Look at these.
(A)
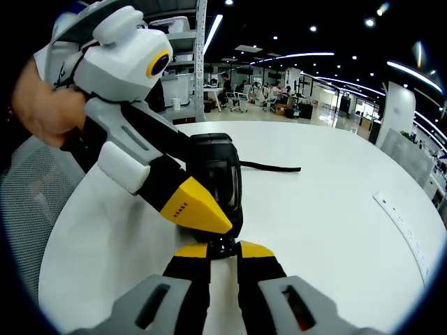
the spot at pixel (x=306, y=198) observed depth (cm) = 18.4
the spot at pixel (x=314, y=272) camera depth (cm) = 9.8
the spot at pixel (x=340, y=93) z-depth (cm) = 403.8
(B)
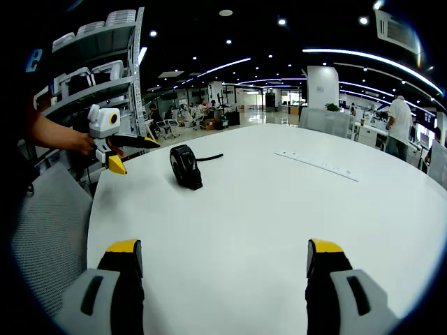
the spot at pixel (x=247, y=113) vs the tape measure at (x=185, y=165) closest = tape measure at (x=185, y=165)
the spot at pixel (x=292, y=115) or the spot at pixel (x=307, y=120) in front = spot at pixel (x=307, y=120)
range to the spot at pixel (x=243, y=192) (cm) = 30.0
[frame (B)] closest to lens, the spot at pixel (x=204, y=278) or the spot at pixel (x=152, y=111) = spot at pixel (x=204, y=278)
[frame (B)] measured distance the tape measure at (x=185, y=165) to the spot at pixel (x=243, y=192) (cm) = 13.4
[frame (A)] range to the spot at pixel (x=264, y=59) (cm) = 461.3
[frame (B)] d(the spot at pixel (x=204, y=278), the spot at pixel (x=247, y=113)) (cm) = 581.4
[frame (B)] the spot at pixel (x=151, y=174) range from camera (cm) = 40.5
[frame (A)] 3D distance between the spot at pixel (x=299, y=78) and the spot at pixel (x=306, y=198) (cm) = 648.0
